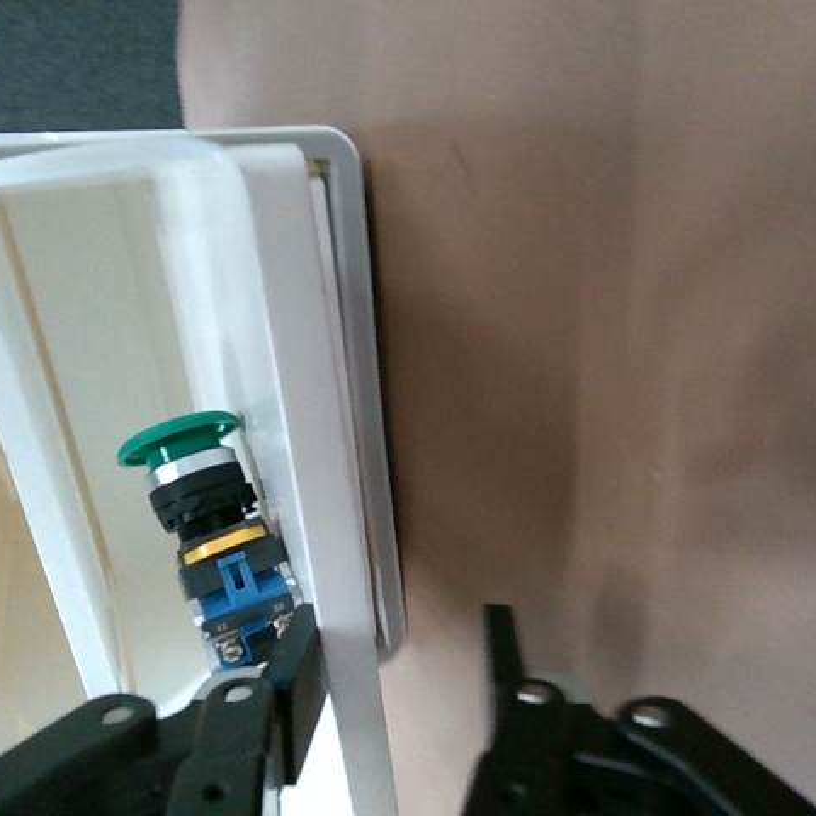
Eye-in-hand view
<question>Gripper pointing at the button at pixel (213, 527) with under 50 millimeters of offset from its axis? Yes or no?</question>
<answer>No</answer>
<question>find the forward offset of the button at pixel (213, 527) from the fingertips along the gripper's axis
I need it in mm.</question>
<answer>About 40 millimeters</answer>
